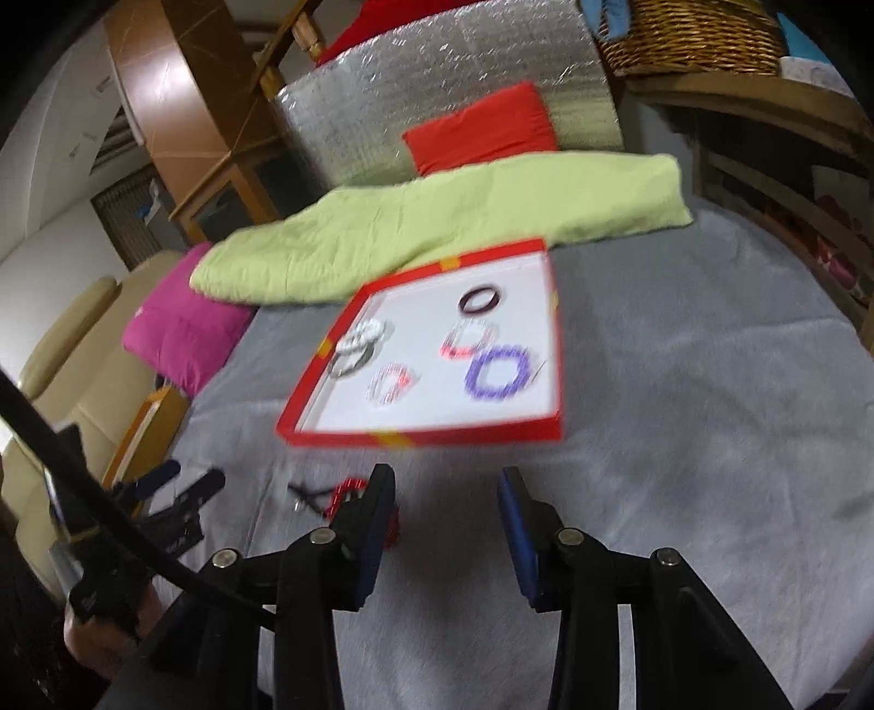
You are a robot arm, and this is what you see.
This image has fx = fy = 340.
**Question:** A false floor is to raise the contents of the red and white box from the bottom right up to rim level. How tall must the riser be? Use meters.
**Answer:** approximately 0.022 meters

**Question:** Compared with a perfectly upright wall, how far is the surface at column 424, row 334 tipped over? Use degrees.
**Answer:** approximately 88°

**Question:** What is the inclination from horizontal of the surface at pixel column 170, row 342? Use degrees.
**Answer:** approximately 39°

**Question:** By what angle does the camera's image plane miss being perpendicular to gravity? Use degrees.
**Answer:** approximately 54°

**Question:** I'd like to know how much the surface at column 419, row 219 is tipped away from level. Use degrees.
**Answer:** approximately 27°

